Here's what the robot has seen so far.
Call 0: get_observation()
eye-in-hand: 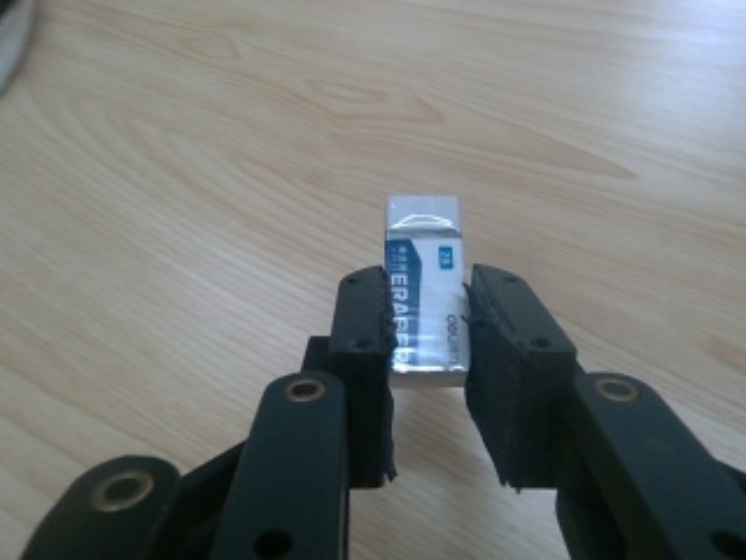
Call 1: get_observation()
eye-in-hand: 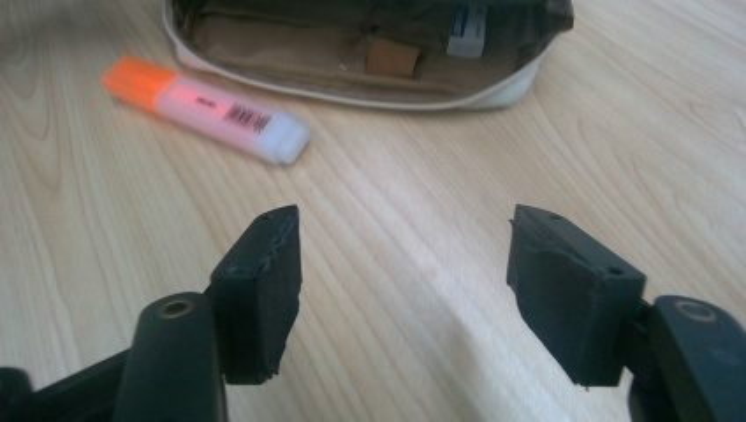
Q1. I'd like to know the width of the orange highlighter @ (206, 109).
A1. Roughly 0.9 inches

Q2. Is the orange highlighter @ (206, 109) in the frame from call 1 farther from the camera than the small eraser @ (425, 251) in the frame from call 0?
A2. Yes

